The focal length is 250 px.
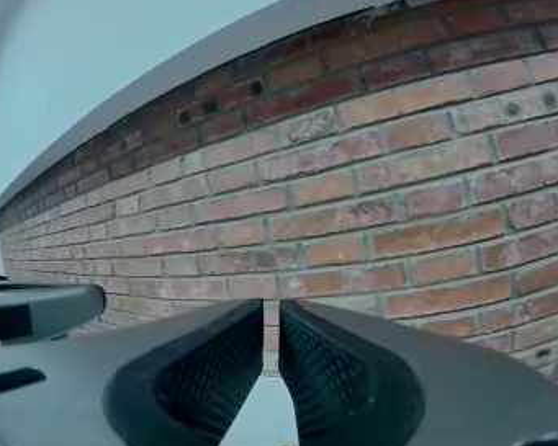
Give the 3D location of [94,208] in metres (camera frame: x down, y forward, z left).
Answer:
(-0.032, 0.702, 0.609)

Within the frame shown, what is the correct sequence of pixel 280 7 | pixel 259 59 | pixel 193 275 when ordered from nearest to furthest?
pixel 280 7
pixel 259 59
pixel 193 275

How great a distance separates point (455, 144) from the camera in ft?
1.151

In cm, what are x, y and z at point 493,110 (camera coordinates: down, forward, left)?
(-17.6, 31.7, -36.6)

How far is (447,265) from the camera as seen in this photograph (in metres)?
0.383

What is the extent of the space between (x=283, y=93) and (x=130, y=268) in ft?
2.070

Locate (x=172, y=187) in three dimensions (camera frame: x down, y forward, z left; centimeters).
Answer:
(-8.2, 56.4, 25.7)

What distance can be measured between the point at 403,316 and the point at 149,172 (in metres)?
0.655

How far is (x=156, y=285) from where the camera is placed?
62.5cm

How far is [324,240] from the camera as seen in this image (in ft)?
1.486

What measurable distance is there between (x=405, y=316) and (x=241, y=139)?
46.1 cm

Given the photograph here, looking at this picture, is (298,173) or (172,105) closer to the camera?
(298,173)

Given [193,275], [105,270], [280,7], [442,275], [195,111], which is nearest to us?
[280,7]

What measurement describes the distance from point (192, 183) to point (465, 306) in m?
0.600

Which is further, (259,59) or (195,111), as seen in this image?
(195,111)

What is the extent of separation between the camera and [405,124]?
1.230 ft

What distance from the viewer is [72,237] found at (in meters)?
0.781

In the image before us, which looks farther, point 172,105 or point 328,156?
point 172,105

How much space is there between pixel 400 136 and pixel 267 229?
0.980 feet

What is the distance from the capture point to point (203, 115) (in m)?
0.507

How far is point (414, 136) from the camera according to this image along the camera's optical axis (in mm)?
373

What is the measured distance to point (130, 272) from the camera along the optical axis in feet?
2.170

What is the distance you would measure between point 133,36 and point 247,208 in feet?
1.469
